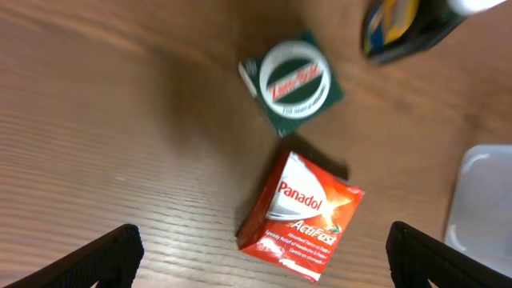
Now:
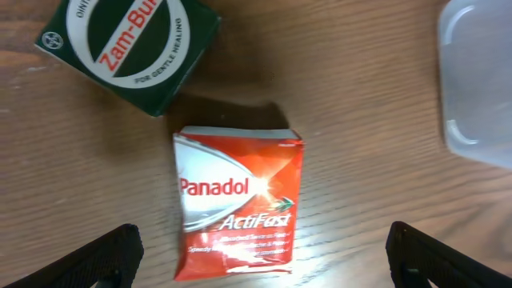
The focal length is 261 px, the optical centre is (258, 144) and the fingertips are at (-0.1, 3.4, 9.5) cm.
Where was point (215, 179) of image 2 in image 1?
[303, 192]
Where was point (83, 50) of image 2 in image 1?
[264, 79]
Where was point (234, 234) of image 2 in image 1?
[297, 235]
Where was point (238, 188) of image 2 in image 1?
[314, 204]
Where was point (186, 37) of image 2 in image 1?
[322, 99]
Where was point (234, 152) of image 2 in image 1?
[321, 180]
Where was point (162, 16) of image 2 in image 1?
[315, 82]
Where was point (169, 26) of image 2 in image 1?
[316, 90]
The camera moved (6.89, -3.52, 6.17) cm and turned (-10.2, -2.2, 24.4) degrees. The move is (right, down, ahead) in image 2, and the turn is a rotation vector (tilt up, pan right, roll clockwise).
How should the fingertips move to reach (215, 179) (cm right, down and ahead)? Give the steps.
Match in image 1: (303, 192)
Lens distortion: small
With the camera's turn undone = (303, 192) rotated by (10.2, 2.2, -24.4) degrees = (319, 122)
Shift in x = 319 - 215 = 104 px
Pixels from centre = 319 - 258 = 61 px
Depth = (focal length × move right - pixels from centre × move ahead) / shift = (261 × 6.89 - 61 × 6.17) / 104 = (1798.29 - 376.37) / 104 = 1421.92 / 104 = 13.7 cm
Right of the camera = (x - centre x) × depth / focal length = (215 - 258) × 13.7 / 261 = -2.3 cm
Down from the camera = (y - centre y) × depth / focal length = (179 - 144) × 13.7 / 261 = 1.8 cm
Offset = (right, down, depth) - fingertips = (-2.3, 1.8, 13.7) - (-0.1, 3.4, 9.5) = (-2.2, -1.6, 4.2) cm
Would the fingertips close on that exact spot? no
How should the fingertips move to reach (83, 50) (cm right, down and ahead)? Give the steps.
Match in image 1: (264, 79)
Lens distortion: small
With the camera's turn undone = (264, 79) rotated by (10.2, 2.2, -24.4) degrees = (235, 30)
Shift in x = 235 - 83 = 152 px
Pixels from centre = 235 - 258 = -23 px
Depth = (focal length × move right - pixels from centre × move ahead) / shift = (261 × 6.89 - (-23) × 6.17) / 152 = (1798.29 - (-141.91)) / 152 = 1940.2 / 152 = 12.8 cm
Right of the camera = (x - centre x) × depth / focal length = (83 - 258) × 12.8 / 261 = -8.6 cm
Down from the camera = (y - centre y) × depth / focal length = (50 - 144) × 12.8 / 261 = -4.6 cm
Offset = (right, down, depth) - fingertips = (-8.6, -4.6, 12.8) - (-0.1, 3.4, 9.5) = (-8.5, -8.0, 3.3) cm
Would the fingertips close on that exact spot? no
